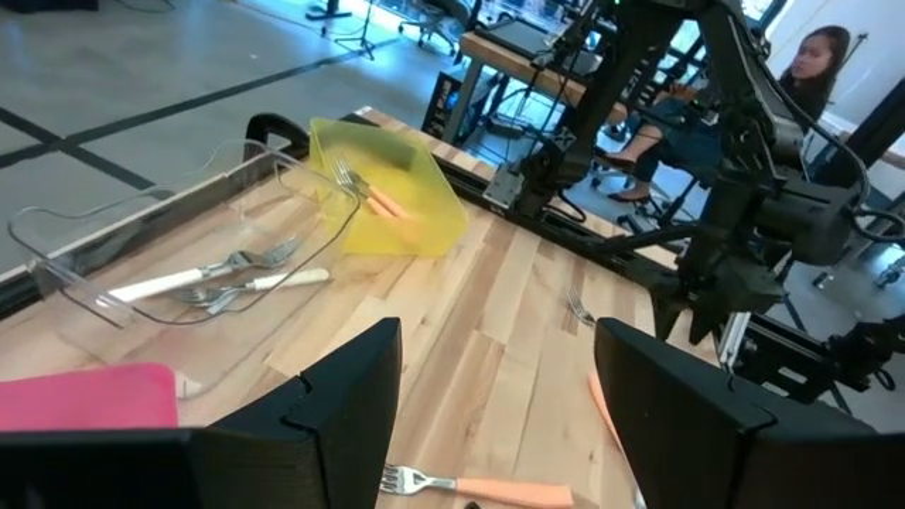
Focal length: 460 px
Input: what's the side-to-side gap from the fingers to the orange-handled fork at x=403, y=481
[m]
Output: left by 0.06
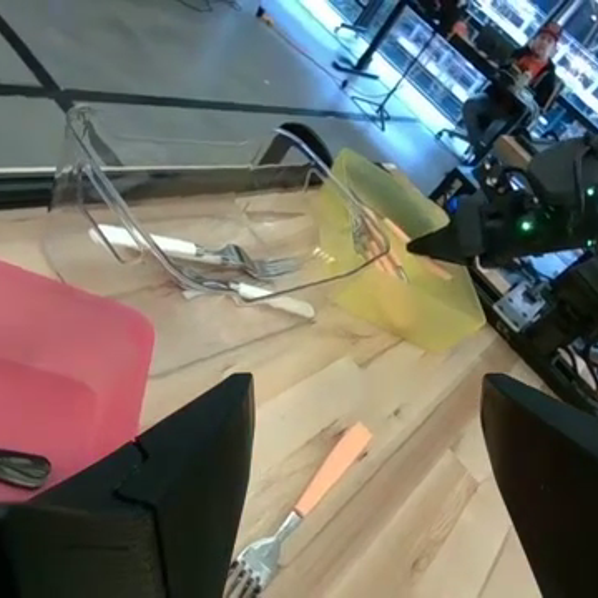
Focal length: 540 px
Input: what's the side-to-side gap from the fingers to the silver fork at x=253, y=570
[m]
Output: left by 0.05
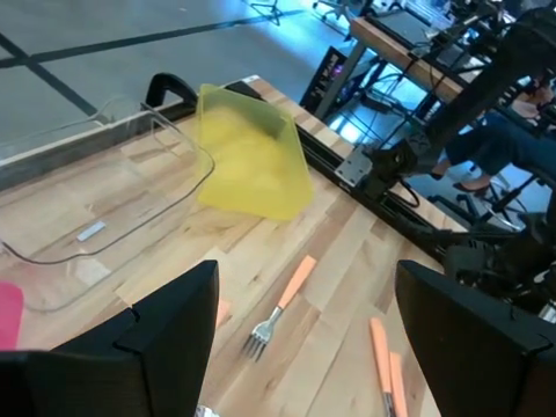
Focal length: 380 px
Input: what's the side-to-side gap from the fingers to the fork at x=261, y=336
[m]
Output: left by 0.03
